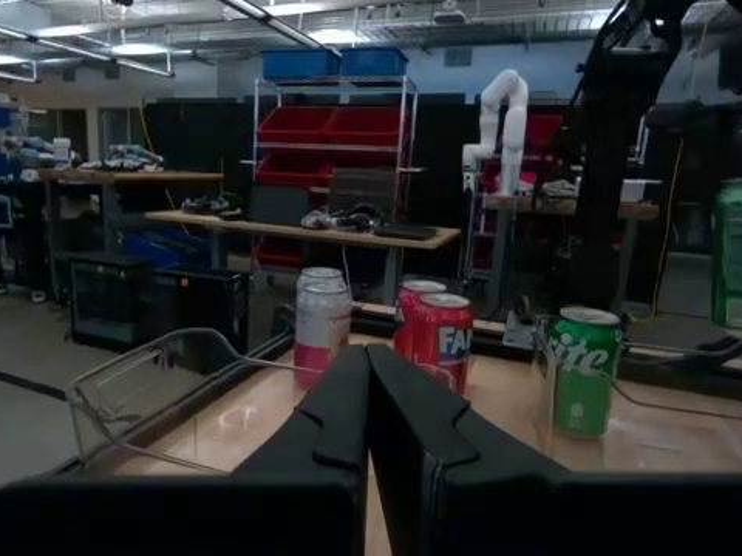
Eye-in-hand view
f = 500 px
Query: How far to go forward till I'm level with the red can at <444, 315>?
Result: 389mm
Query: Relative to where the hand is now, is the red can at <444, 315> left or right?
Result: right
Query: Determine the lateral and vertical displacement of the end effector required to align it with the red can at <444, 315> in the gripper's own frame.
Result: 124mm to the right, 158mm down
